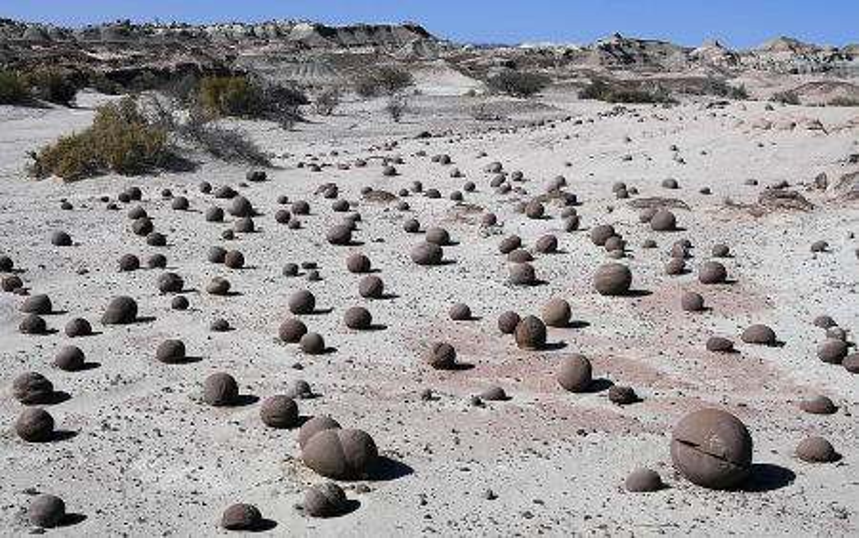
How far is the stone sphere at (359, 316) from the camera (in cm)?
793.9
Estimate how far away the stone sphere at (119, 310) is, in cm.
790.6
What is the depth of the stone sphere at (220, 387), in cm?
594.9
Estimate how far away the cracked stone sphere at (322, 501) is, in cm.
441.0
